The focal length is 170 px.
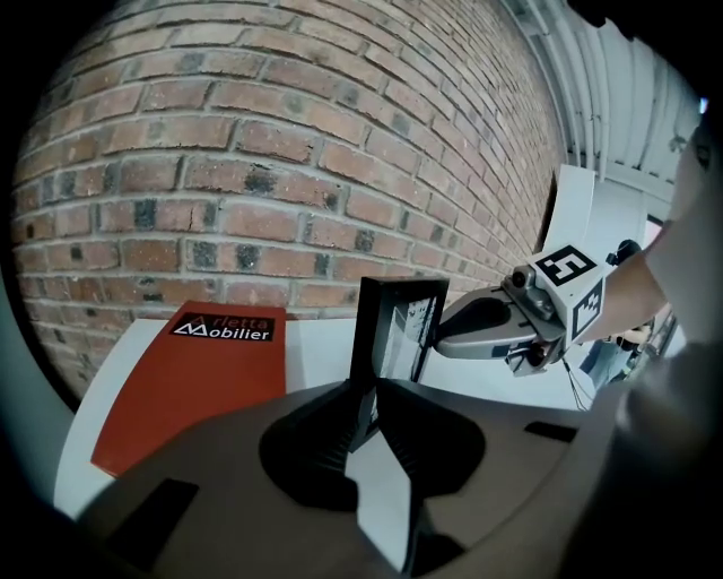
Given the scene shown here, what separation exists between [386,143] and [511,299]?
311mm

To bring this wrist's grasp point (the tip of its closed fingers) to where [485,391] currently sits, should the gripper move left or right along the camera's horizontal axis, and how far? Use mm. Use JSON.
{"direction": "right", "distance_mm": 209}

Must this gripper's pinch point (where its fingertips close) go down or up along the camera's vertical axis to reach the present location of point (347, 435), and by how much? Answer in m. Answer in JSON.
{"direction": "down", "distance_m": 0.036}

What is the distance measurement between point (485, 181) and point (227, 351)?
0.692 metres

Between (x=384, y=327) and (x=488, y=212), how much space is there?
606 millimetres

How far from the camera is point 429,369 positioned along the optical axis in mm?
278

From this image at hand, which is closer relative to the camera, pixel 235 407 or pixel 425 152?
pixel 235 407

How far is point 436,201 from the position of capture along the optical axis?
0.348m

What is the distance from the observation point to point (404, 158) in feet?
0.890

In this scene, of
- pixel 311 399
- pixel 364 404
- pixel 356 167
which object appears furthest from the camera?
pixel 356 167

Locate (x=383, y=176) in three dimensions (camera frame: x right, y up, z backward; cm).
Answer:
(3.4, 20.5, -27.1)

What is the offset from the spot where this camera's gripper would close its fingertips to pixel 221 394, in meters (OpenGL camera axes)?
(-0.137, -0.040, -0.004)

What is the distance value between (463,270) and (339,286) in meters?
0.428

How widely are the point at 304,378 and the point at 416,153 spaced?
0.431 m

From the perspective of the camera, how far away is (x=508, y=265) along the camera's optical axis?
0.725 meters

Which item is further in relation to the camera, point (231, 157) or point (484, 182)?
point (484, 182)

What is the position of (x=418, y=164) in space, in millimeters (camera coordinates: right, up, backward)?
(109, 255, -288)

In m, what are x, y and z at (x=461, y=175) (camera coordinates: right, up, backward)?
(0.245, 0.292, -0.348)

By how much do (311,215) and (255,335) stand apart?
0.192 metres

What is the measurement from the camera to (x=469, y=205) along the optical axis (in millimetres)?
403

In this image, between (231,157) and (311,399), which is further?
(231,157)

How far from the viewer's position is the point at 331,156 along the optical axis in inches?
8.66

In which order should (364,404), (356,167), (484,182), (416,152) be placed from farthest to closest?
(484,182) → (416,152) → (356,167) → (364,404)

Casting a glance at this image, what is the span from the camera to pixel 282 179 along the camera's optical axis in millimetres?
206

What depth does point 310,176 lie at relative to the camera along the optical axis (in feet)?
0.727

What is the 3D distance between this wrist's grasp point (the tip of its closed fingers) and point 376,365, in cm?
1.0

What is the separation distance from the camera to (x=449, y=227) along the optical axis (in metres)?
0.402
